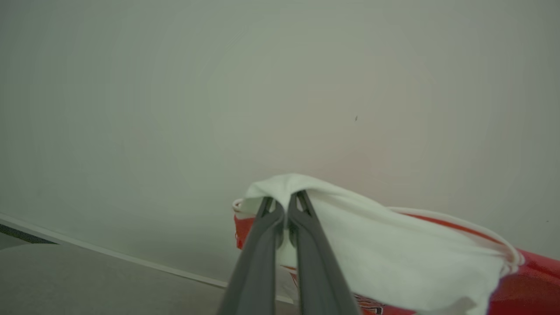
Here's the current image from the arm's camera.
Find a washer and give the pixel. I don't see any washer in this image.
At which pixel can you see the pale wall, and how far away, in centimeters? (175, 87), 33.2 cm
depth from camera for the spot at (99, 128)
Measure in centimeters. I'd estimate 35.7 cm.
